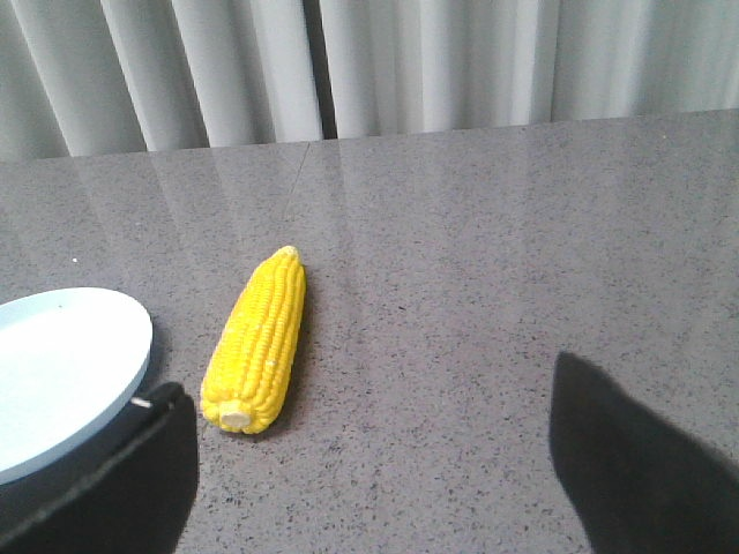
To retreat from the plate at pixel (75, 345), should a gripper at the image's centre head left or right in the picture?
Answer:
right
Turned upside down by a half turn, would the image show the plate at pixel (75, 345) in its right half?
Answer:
yes
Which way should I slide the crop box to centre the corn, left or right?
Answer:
left
